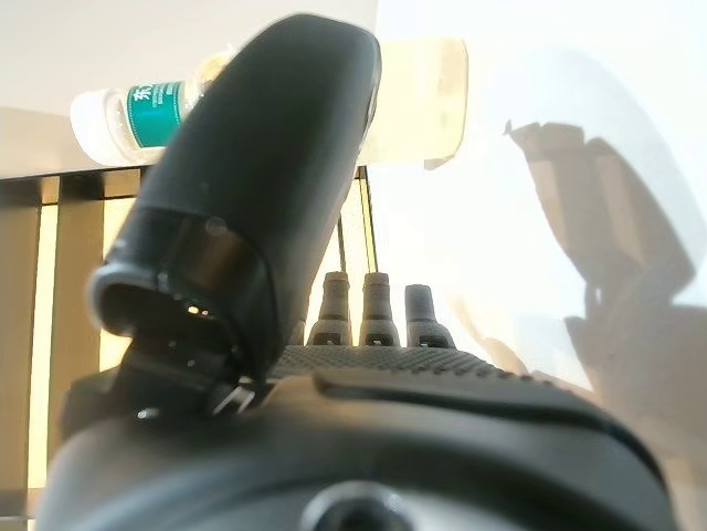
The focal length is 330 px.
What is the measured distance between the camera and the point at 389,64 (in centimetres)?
16.9

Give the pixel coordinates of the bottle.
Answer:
(426, 99)
